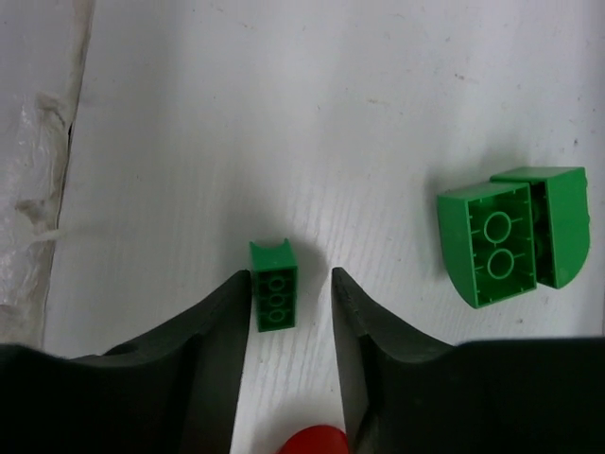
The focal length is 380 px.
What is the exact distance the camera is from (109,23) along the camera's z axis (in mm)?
127

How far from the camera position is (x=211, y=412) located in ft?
0.280

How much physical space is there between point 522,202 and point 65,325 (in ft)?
0.611

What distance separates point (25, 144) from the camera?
12.5 centimetres

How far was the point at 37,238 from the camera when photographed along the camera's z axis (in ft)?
0.430

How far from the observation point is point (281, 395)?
0.165 metres

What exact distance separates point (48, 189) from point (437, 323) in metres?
0.172

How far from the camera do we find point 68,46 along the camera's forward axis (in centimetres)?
12.4

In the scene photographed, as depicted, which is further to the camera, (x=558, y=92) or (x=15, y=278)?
(x=558, y=92)

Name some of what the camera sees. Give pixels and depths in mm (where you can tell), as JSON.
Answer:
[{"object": "small green lego", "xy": [274, 286], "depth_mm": 138}, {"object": "red lego", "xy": [315, 441]}, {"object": "larger green lego", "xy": [501, 244], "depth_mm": 160}]

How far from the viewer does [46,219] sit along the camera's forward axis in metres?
0.131

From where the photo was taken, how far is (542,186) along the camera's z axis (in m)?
0.153

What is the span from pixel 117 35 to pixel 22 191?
0.207 feet

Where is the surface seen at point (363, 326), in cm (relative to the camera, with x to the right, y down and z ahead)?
(1.4, 2.3, 8.8)

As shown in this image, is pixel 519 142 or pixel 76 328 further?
pixel 519 142

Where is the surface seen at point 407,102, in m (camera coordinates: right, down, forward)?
(0.044, -0.054, 0.157)

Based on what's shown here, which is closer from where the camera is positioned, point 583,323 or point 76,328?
point 76,328
